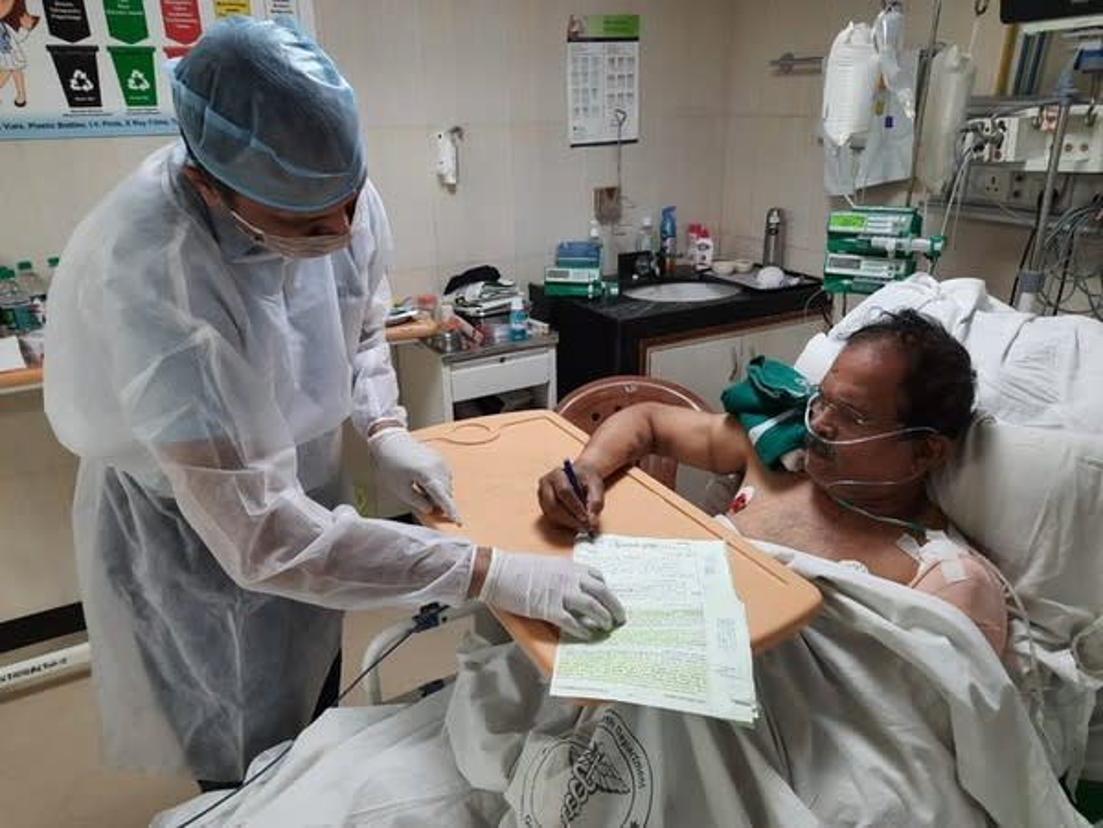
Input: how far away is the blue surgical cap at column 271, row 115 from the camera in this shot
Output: about 53.0 inches
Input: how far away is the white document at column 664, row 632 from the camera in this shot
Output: about 54.9 inches
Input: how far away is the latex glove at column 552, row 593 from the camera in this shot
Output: about 54.9 inches
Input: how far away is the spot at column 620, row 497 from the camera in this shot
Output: about 67.2 inches
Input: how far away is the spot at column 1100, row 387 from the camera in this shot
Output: about 68.4 inches
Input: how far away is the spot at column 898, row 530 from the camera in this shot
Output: about 69.8 inches
